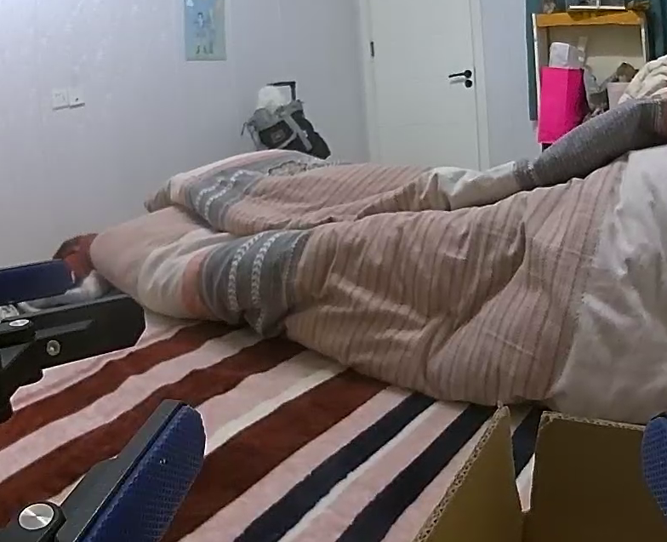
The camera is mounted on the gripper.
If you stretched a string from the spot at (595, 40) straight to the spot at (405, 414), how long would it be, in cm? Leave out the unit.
270.2
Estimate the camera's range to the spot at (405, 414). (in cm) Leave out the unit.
55.6
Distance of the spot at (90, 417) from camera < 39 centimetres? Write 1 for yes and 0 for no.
0
